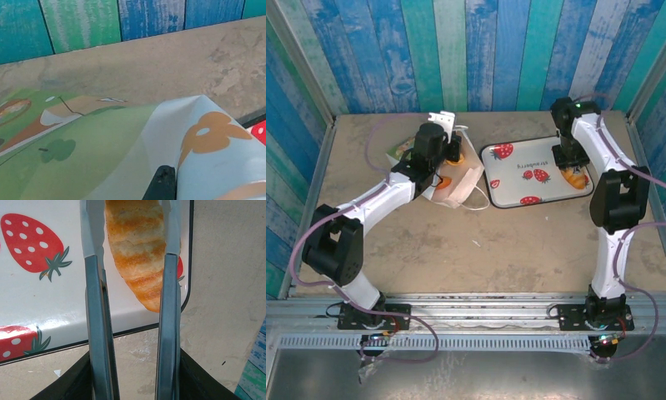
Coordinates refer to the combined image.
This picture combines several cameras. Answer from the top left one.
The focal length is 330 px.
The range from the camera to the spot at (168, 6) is 17.8in.
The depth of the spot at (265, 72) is 16.1in.
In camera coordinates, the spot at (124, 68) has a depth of 16.9in.
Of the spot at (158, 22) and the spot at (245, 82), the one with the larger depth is the spot at (158, 22).
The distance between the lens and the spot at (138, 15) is 17.9in.
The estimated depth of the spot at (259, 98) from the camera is 15.2in.
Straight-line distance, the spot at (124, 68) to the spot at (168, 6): 4.3in.
